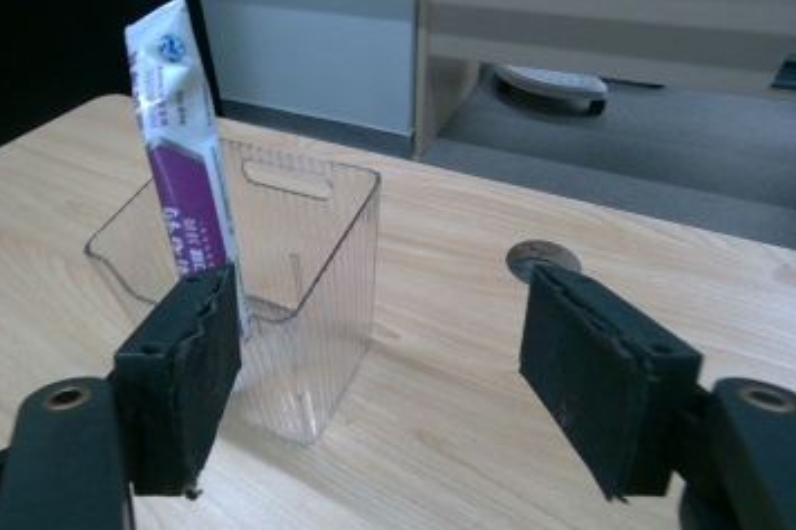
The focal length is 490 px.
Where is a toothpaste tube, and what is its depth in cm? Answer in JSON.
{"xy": [168, 81], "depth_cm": 22.6}
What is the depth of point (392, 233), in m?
0.372
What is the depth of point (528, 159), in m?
1.524
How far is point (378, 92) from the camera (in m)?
1.486
